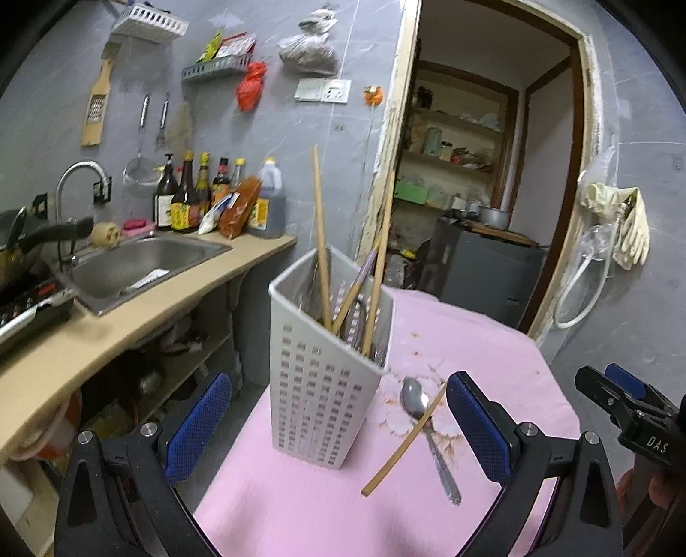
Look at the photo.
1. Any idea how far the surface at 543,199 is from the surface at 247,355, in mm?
It comes to 1741 mm.
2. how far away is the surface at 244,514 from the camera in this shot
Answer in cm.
Somewhere near 15.1 cm.
